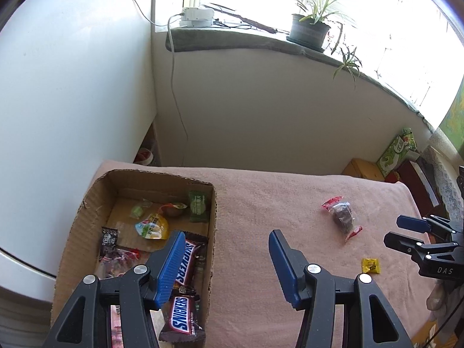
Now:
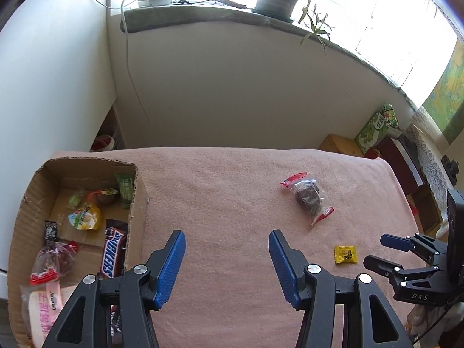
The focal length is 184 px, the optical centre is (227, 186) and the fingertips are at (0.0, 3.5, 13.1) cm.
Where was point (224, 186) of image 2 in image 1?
[277, 206]
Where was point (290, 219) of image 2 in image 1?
[329, 235]
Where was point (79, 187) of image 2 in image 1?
[142, 198]
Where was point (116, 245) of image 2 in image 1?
[190, 254]
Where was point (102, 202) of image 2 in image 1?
[170, 214]
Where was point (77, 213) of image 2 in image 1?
[145, 223]
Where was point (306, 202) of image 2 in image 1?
[342, 221]
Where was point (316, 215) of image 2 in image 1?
[348, 233]
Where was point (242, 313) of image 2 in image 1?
[291, 312]
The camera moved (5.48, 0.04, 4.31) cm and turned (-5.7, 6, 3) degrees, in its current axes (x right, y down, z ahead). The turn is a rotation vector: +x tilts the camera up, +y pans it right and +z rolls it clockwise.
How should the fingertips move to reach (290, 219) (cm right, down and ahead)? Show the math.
In image 1: (329, 235)
Lens distortion: too large to triangulate
Depth by eye ≈ 24.0 cm
Right of the camera ≈ 8.8 cm
Down from the camera ≈ 4.6 cm
From the fingertips = (right, down, depth) - fingertips = (8.8, 4.6, 24.0) - (0.0, 3.5, 13.1) = (8.8, 1.1, 10.9) cm
Is that point where the fingertips would close? no
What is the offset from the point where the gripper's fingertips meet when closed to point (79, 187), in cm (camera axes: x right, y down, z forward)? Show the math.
In image 1: (142, 198)
Lens distortion: too large to triangulate
Depth by eye ≈ 19.8 cm
Right of the camera ≈ -21.0 cm
Down from the camera ≈ 0.2 cm
From the fingertips = (right, down, depth) - fingertips = (-21.0, 0.2, 19.8) - (0.0, 3.5, 13.1) = (-21.0, -3.3, 6.7) cm
Is that point where the fingertips would close? no
